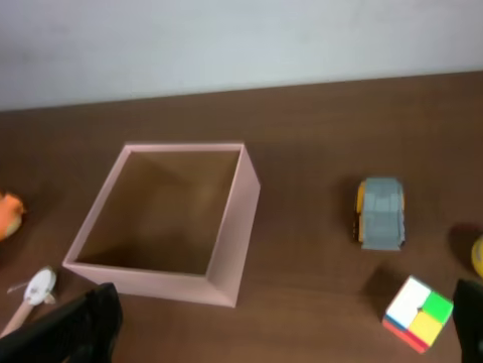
Is the colour cube seen at x=419, y=312 leftward or rightward of the gripper?
=> Right
Find how much the colour cube seen at x=419, y=312 is above or below the end effector axis, per the wrist camera. (Unit: cm)
=> Down: 18.9 cm
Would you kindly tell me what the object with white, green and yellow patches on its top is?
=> It is a small multicoloured cube.
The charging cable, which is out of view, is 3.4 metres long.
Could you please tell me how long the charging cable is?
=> 3.4 metres
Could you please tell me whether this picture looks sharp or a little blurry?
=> The picture looks a little soft and blurry.
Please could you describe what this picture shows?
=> A brown surface holds an open pink box, a grey-blue toy-like object, a multicoloured cube and a few other small items near the edges, with dark gripper parts at the bottom corners and a pale wall behind.
